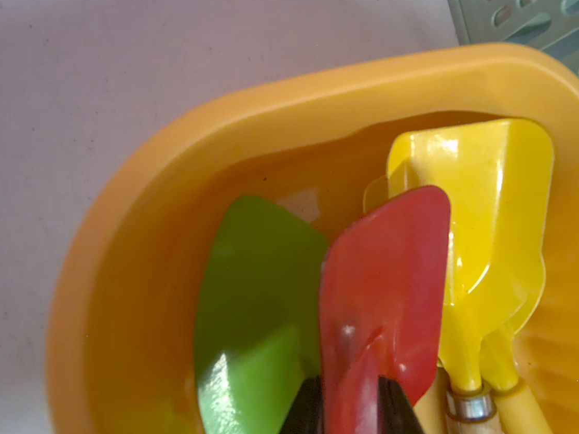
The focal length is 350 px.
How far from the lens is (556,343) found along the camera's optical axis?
138mm

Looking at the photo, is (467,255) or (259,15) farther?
(259,15)

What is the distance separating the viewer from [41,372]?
12.6 centimetres

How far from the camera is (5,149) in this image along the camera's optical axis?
0.126 m

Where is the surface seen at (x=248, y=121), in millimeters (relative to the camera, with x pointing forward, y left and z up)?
(77, 8, 19)

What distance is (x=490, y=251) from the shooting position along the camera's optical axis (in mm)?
111

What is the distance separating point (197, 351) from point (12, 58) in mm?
107

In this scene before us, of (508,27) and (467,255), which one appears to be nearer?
(467,255)

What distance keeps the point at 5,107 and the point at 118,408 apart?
0.330 ft

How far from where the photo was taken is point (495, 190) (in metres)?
0.105

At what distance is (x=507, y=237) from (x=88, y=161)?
0.145 meters

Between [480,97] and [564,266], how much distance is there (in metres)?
0.078

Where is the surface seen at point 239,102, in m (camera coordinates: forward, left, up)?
(0.075, 0.010, 0.022)

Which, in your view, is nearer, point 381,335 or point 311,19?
point 381,335

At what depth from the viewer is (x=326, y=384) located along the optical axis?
0.082 metres

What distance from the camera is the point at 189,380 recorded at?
115 millimetres

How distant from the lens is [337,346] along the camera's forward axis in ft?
0.276

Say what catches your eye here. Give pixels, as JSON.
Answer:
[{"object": "shallow yellow-orange plastic storage box", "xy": [151, 221]}]
